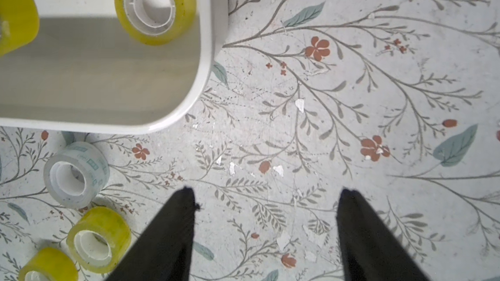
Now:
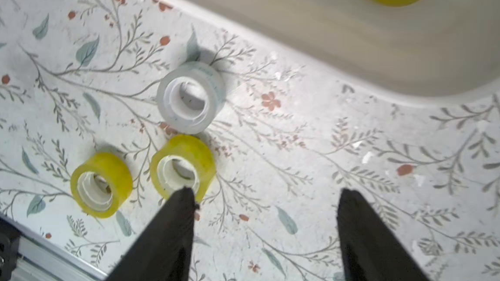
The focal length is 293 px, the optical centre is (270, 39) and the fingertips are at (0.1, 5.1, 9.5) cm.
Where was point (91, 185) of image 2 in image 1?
out of view
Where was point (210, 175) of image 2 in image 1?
[121, 235]
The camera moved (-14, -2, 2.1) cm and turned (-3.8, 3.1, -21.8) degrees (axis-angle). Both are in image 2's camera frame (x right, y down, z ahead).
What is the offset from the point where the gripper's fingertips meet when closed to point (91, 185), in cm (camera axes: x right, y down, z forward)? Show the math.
Same point in image 1: out of view, so can't triangulate
Estimated depth ≈ 25.1 cm
Right of the camera ≈ -15.3 cm
Down from the camera ≈ 11.8 cm
Offset = (right, down, depth) - fingertips = (-15.3, 11.8, 25.1) - (0.1, 5.1, 9.5) = (-15.4, 6.7, 15.6) cm
Between the fingers? no
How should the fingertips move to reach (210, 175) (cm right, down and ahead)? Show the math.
Same point in image 1: (121, 235)
Lens distortion: small
With the camera's turn undone = (121, 235) rotated by (3.8, -3.1, 21.8) degrees = (47, 144)
Parallax in x = 47 - 210 = -163 px
Pixels from centre = 47 - 270 = -223 px
Depth = (focal length · move right - pixels from centre · move ahead) / parallax = (293 · (-14) - (-223) · 2.1) / (-163) = (-4102 - (-468.3)) / (-163) = -3633.7 / (-163) = 22.3 cm
Right of the camera ≈ -4.6 cm
Down from the camera ≈ 9.7 cm
Offset = (right, down, depth) - fingertips = (-4.6, 9.7, 22.3) - (0.1, 5.1, 9.5) = (-4.7, 4.6, 12.8) cm
Between the fingers? no
